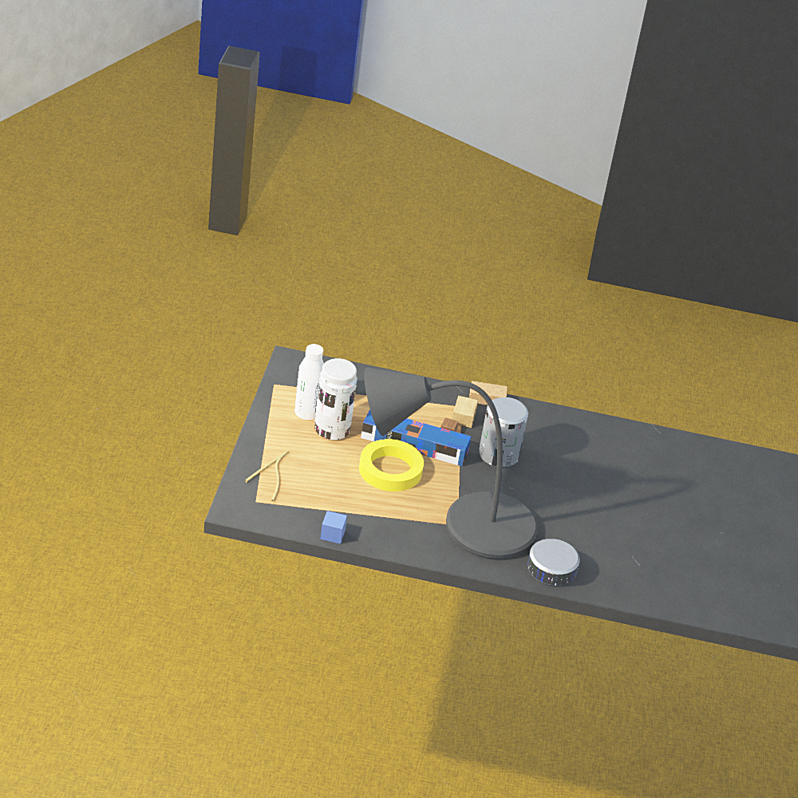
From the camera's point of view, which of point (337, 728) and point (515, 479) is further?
point (337, 728)

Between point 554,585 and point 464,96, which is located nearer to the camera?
point 554,585

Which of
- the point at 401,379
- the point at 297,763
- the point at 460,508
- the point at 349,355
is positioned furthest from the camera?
the point at 349,355

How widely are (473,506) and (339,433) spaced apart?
0.944ft

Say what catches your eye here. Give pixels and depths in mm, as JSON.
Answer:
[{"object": "block", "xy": [449, 424], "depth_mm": 3420}]

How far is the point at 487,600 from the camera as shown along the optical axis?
4.354 metres

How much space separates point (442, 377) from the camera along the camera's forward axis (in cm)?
498.6

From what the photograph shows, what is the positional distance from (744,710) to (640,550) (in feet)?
3.559

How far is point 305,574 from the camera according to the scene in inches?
171.23

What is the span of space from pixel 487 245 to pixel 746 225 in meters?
0.762

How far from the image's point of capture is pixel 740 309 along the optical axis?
537.9 centimetres

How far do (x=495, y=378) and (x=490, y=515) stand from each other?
1.782m

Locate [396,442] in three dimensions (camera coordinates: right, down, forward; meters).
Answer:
(-0.005, 0.078, 3.358)

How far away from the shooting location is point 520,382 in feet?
16.426

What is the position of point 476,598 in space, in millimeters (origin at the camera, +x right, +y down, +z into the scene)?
(179, 463, 4356)

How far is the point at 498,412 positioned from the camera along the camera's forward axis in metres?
3.322

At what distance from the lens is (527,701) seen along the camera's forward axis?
412.4cm

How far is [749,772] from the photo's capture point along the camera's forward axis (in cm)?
404.0
